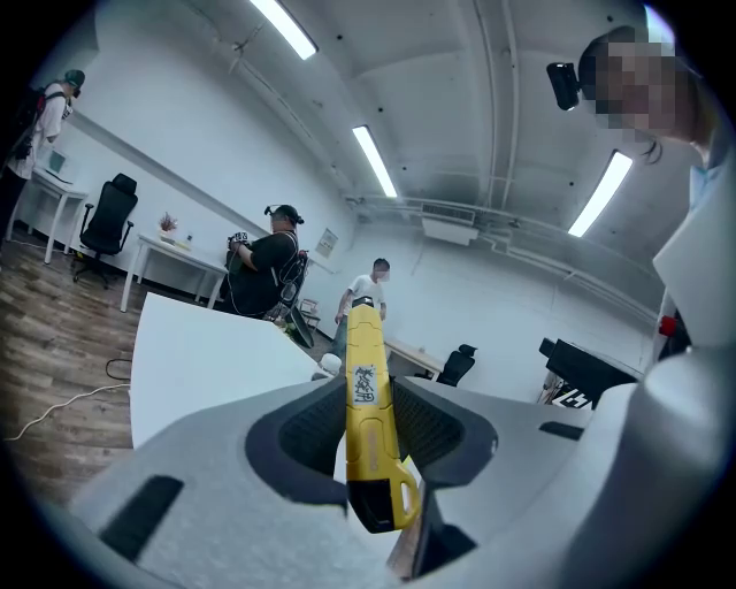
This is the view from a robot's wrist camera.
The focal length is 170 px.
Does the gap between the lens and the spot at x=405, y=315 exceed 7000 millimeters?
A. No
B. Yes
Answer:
A
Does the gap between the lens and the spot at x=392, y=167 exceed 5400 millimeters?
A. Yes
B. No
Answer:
B
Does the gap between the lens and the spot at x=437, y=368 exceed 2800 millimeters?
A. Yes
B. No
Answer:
B
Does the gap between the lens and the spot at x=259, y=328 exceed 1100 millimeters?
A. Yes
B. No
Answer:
B
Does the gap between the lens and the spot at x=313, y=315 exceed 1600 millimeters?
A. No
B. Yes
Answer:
B
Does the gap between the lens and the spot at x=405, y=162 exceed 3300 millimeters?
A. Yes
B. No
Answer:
B
